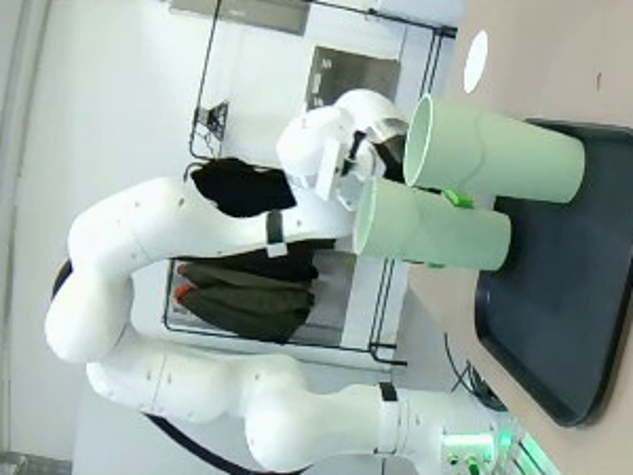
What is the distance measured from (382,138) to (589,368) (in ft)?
1.350

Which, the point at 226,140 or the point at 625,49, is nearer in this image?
the point at 625,49

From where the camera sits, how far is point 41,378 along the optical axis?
4665mm

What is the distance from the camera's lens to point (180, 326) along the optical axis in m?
4.520

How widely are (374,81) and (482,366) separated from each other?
3.720m

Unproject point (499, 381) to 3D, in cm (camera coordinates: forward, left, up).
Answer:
(80.5, -19.7, -15.6)

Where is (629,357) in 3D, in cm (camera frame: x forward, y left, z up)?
(55.3, -24.2, -9.3)

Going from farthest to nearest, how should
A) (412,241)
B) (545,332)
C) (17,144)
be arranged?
(17,144)
(412,241)
(545,332)

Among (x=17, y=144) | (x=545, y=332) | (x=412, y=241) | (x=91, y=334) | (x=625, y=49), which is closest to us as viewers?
(x=625, y=49)

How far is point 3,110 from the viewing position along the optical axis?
4075 millimetres

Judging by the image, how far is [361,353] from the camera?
15.274 ft

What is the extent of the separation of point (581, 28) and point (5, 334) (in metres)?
4.462

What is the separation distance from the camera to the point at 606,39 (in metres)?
0.687

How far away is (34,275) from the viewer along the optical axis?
4552mm

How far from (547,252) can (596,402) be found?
198 millimetres

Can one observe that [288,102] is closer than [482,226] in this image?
No

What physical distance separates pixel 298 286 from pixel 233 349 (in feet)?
1.978

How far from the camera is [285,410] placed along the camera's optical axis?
108.3 centimetres

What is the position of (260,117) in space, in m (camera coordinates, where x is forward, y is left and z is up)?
(4.441, 0.337, 0.699)

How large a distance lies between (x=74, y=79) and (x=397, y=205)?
400.5 centimetres

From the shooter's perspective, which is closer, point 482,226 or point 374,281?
point 482,226

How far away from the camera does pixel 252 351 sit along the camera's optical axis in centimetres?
457.0

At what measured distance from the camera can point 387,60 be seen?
4.421 m
